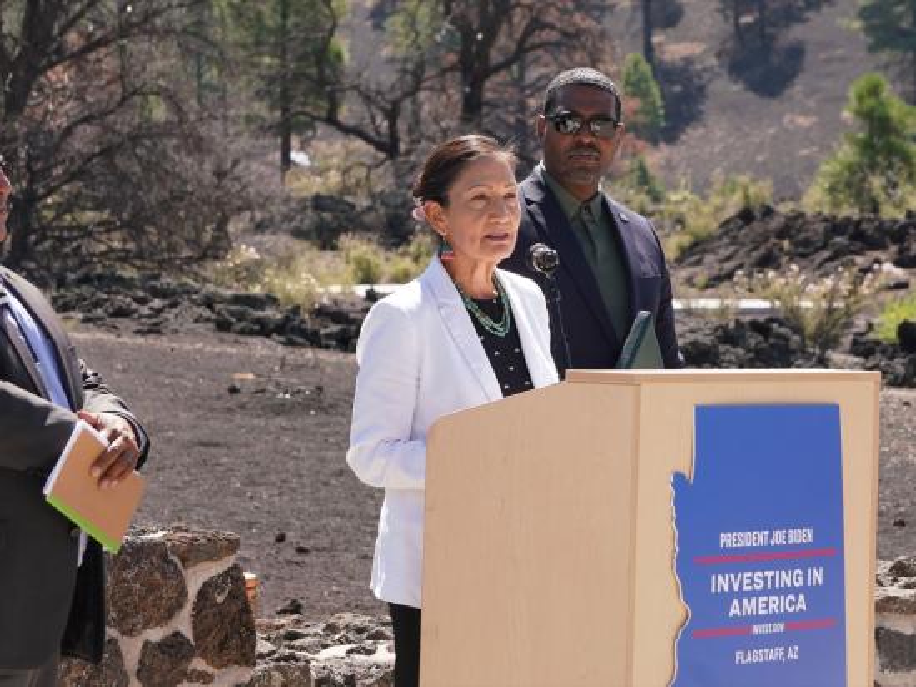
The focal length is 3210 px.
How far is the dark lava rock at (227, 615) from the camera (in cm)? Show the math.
Edges: (233, 564), (245, 667)
True size parallel to the image plane: about 29.0 cm
Size in pixels = sqrt((245 - 233)^2 + (667 - 564)^2) = 104 px
Depth = focal length * true size / size in pixels = 3210 * 29.0 / 104 = 895.1 cm
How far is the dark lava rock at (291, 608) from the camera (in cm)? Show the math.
Edges: (276, 611), (303, 611)
True size parallel to the image plane: about 11.5 cm
Size in pixels = 303 - 276 = 27 px
Depth = focal length * true size / size in pixels = 3210 * 11.5 / 27 = 1367.2 cm
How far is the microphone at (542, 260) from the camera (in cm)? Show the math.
Edges: (545, 243), (545, 277)
True size parallel to the image plane: about 7.9 cm
Size in pixels = 277 - 243 = 34 px
Depth = focal length * true size / size in pixels = 3210 * 7.9 / 34 = 745.9 cm
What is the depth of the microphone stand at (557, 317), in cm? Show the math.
Edges: (546, 274), (564, 378)
True size parallel to the image plane: about 26.9 cm
Size in pixels = sqrt((564 - 546)^2 + (378 - 274)^2) = 106 px
Depth = focal length * true size / size in pixels = 3210 * 26.9 / 106 = 814.6 cm
